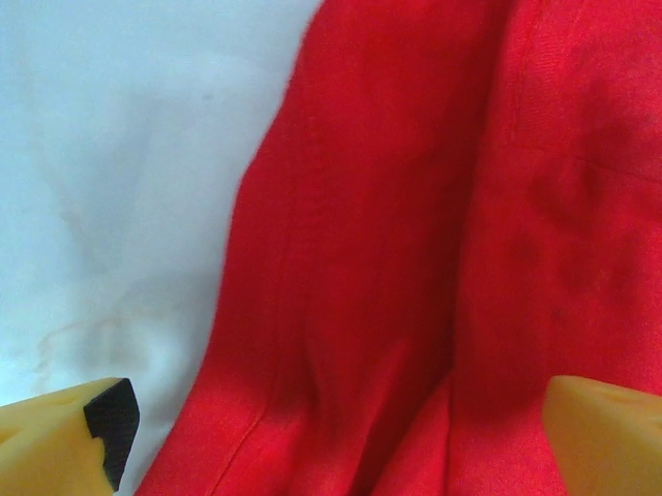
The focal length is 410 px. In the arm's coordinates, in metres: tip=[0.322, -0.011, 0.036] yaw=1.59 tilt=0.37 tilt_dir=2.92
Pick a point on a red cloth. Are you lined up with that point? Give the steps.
Red cloth: pixel (445, 248)
Going straight down, the gripper lands at: (336, 389)
Offset right in the picture ≈ 0.027 m
Offset up in the picture ≈ 0.033 m
Picture right, in the arm's axes = (cos(yaw), sin(yaw)) = (cos(1.59), sin(1.59)) = (-0.019, 1.000)
Picture up, in the arm's axes = (-sin(yaw), cos(yaw)) = (-1.000, -0.019)
Move = offset right × picture right + offset up × picture up = 0.027 × (-0.019, 1.000) + 0.033 × (-1.000, -0.019) = (-0.034, 0.026) m
New position = tip + move = (0.322, -0.011) + (-0.034, 0.026) = (0.288, 0.015) m
Distance to move = √((-0.034)² + 0.026²) = 0.043 m
Lined up (within 0.02 m)? 0.043 ≥ 0.02, so no
